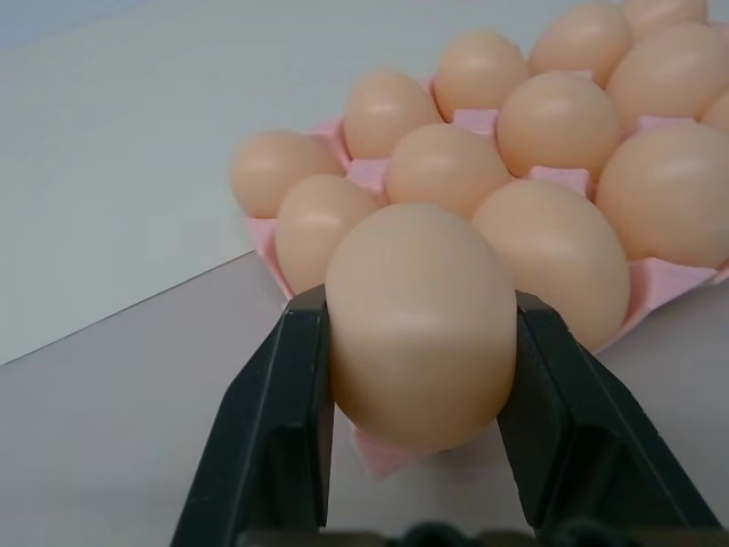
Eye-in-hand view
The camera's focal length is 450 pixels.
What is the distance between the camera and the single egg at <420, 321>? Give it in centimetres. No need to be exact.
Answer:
7 centimetres
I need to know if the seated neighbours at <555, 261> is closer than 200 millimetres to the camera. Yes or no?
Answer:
Yes
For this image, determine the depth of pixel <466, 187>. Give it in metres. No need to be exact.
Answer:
0.14 metres
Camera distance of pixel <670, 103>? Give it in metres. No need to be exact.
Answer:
0.16 metres
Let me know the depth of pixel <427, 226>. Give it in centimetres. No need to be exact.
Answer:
9 centimetres
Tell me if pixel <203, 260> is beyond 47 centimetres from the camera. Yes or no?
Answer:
No
